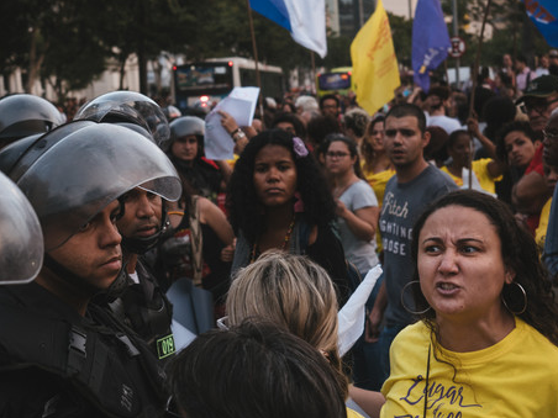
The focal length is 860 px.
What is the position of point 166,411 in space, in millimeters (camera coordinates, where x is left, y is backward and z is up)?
(262, -1981, -470)

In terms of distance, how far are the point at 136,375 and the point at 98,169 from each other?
22.8 inches

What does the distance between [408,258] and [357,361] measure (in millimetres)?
734

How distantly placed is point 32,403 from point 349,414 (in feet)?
3.02

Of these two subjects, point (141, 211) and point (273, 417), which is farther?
point (141, 211)

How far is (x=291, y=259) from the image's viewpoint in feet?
9.60

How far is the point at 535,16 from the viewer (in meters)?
8.07

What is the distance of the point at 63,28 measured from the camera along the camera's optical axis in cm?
2526

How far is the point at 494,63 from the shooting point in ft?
158

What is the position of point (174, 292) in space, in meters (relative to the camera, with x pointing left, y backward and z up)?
(0.50, -4.08, -0.40)

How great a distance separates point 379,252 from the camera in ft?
21.6

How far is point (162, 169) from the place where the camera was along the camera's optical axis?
256cm

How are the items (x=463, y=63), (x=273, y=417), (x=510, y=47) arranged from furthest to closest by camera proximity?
(x=463, y=63)
(x=510, y=47)
(x=273, y=417)

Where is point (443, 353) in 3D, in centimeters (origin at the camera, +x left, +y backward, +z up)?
(-54, -285, -47)

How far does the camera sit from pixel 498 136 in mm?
6737

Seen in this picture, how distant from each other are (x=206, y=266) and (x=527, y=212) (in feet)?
6.43

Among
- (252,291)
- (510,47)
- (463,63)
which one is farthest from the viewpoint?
(463,63)

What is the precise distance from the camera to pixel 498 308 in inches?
113

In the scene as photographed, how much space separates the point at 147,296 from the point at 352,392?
2.81 ft

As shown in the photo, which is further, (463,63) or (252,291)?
(463,63)

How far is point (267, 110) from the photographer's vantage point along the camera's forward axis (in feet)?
55.7

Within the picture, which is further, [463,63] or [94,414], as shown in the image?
[463,63]

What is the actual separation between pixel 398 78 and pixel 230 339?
9253mm
